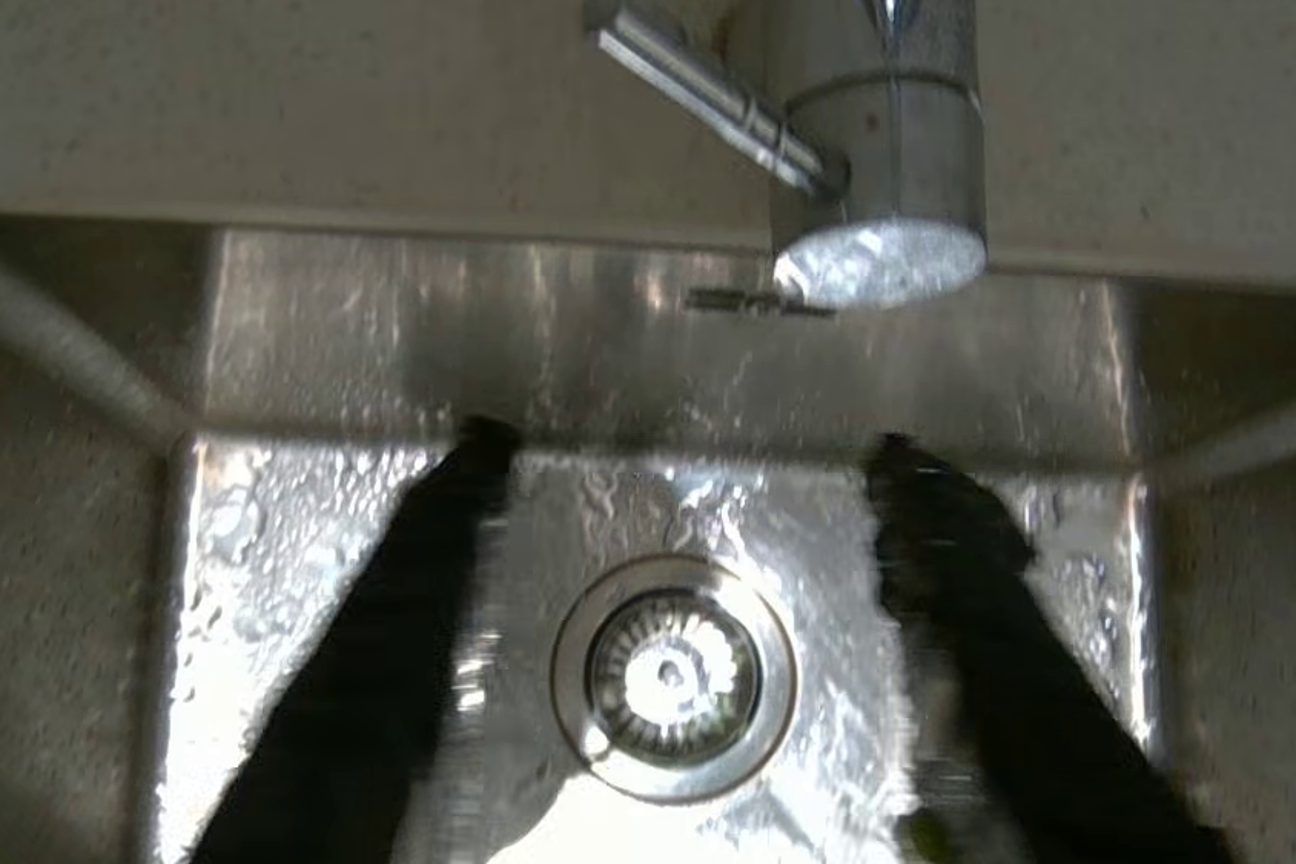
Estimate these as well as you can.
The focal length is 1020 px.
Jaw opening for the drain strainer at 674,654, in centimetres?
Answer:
11 centimetres
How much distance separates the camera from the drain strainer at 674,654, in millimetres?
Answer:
471 millimetres
